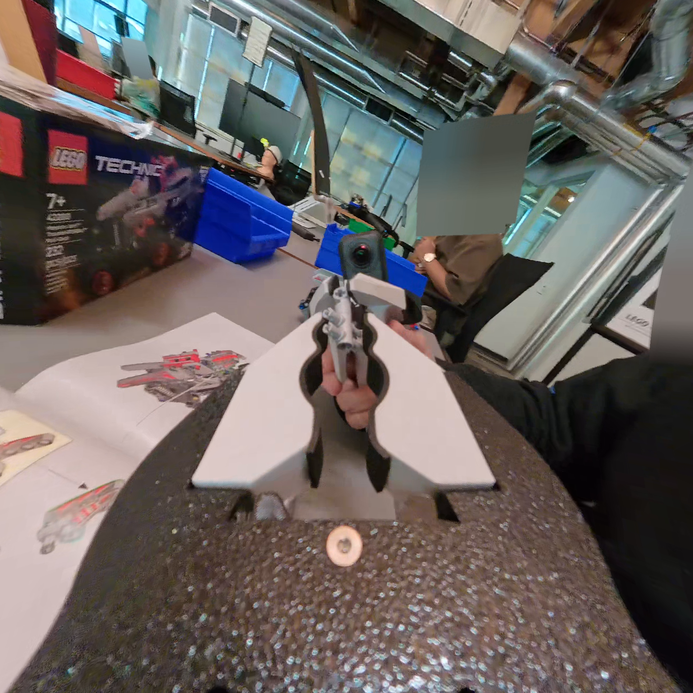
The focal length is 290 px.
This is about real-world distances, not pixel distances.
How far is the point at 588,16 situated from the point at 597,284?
250.2 centimetres

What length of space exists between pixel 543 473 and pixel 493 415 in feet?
0.06

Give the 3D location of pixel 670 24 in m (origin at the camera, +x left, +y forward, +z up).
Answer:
(-2.076, 1.861, 2.062)

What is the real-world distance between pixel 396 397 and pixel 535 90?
477.0cm

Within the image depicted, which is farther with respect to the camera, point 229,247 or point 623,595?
point 229,247

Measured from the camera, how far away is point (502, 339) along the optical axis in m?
4.09

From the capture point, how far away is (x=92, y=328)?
235 mm

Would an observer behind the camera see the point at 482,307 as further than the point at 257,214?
Yes

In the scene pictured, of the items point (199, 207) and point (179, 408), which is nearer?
point (179, 408)

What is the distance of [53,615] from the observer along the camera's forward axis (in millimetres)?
98

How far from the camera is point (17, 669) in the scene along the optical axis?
9.0cm

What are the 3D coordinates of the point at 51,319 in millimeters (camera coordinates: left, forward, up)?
(226, 223, 21)

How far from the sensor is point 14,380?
0.569ft

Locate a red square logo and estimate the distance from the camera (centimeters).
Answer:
(67, 157), 18.2 centimeters

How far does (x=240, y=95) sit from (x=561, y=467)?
6.35m

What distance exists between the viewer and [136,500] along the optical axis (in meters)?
0.06

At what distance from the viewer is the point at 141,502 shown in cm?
6.0

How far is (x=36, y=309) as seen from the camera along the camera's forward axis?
0.21 meters

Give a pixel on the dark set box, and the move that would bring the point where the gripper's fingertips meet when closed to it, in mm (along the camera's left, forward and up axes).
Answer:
[94, 225], offset (194, 71, 79)
